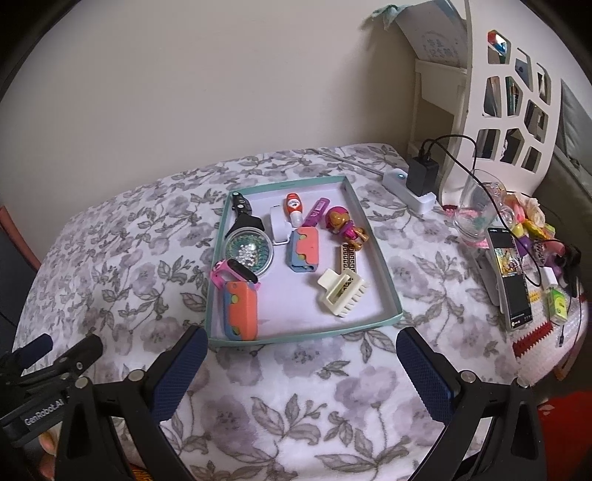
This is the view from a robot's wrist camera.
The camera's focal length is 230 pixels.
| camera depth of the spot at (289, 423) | 7.7 in. |
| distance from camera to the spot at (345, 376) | 8.9 in. |
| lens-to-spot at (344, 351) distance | 9.6 in. |
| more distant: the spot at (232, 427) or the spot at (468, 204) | The spot at (468, 204). |
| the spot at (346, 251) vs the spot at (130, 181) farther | The spot at (130, 181). |
